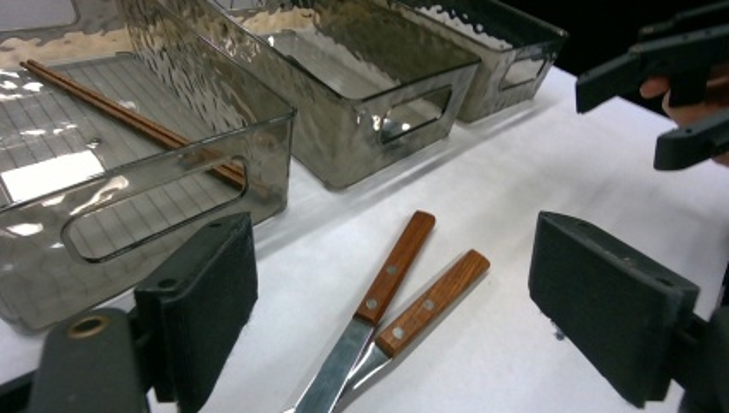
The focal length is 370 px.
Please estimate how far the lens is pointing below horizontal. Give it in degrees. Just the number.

44

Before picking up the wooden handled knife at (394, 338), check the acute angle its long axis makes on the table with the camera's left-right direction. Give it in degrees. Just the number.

45

